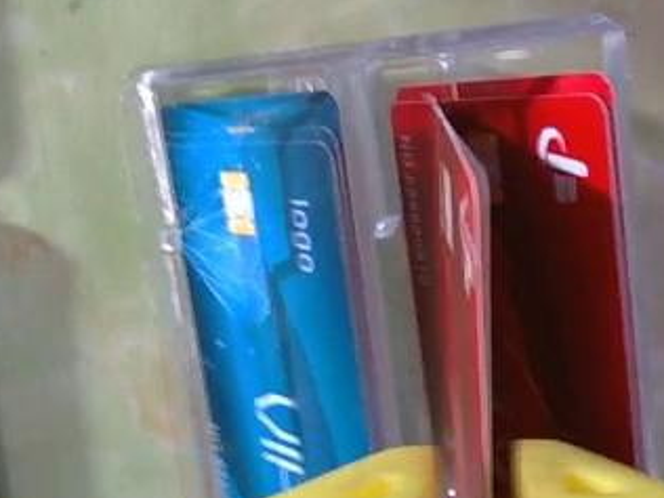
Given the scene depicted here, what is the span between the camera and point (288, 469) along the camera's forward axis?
0.449 feet

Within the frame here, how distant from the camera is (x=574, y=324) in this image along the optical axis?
10.3 centimetres

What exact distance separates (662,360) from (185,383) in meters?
0.102

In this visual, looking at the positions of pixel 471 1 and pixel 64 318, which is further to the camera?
pixel 64 318

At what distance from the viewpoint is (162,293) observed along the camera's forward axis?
0.581 ft

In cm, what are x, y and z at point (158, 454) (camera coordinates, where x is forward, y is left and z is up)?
(18.5, 3.6, -4.3)

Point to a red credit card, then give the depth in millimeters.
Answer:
(574, 265), 101 millimeters

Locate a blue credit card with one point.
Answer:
(272, 284)

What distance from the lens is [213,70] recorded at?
16.6 cm

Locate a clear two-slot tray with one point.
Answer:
[372, 55]

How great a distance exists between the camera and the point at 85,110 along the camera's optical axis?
6.69 inches

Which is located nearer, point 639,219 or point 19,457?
point 639,219

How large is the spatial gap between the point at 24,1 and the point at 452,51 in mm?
85

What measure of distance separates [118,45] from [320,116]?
0.062 meters

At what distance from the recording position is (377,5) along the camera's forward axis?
161mm

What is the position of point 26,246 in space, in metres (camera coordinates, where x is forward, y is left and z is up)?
(0.177, 0.061, 0.001)

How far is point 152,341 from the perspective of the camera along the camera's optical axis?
18.0cm

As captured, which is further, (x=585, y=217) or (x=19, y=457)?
(x=19, y=457)

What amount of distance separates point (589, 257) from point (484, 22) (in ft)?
0.254

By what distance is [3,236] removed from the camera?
0.177 meters
